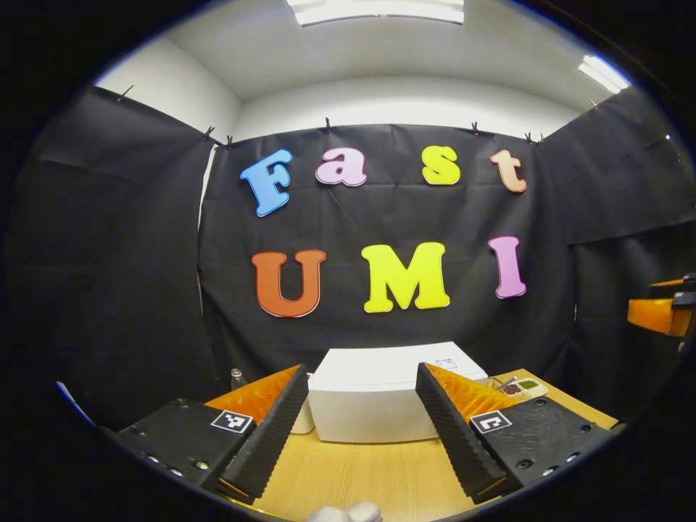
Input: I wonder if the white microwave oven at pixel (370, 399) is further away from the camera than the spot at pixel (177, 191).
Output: no
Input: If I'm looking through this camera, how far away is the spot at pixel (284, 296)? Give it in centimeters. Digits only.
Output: 84.2
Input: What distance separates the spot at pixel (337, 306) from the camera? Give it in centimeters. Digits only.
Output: 83.8
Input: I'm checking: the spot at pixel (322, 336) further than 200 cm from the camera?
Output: no
